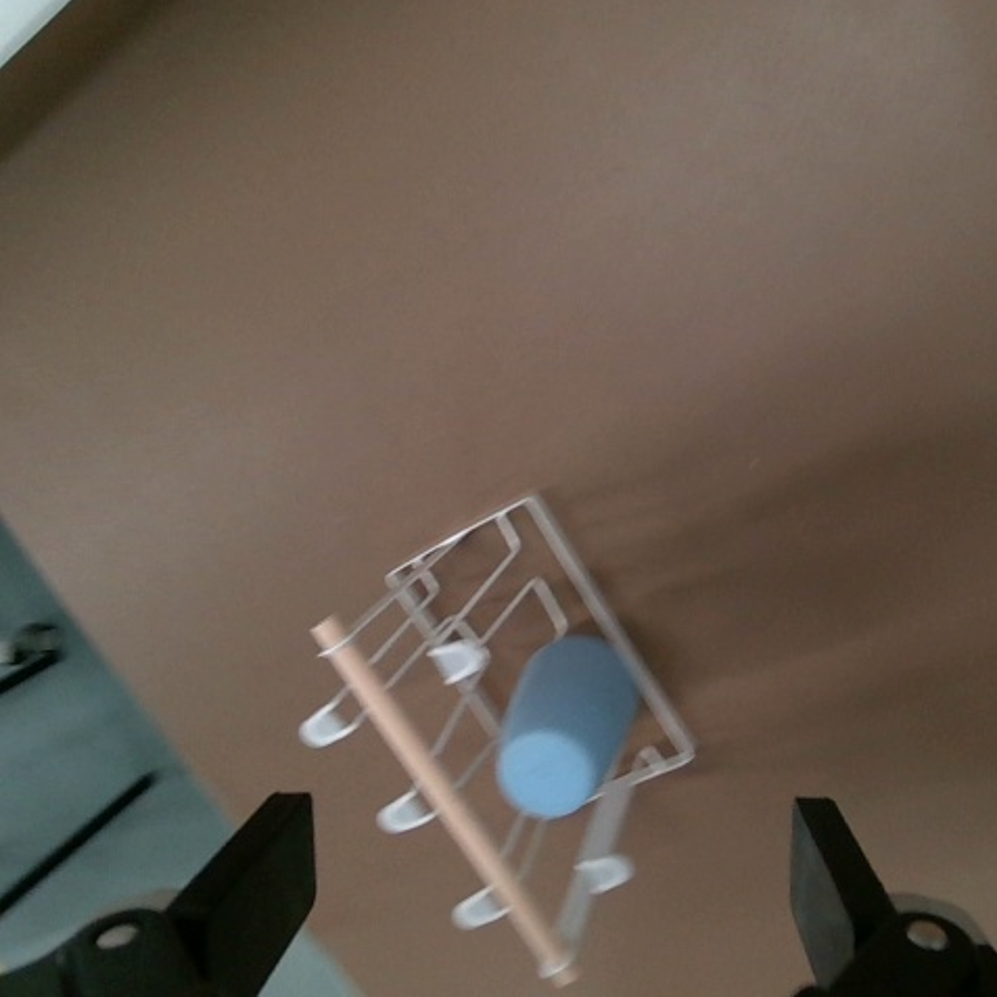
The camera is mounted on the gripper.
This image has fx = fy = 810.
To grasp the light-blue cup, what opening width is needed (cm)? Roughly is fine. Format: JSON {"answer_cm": 7}
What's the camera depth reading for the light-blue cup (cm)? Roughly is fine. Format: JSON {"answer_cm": 48}
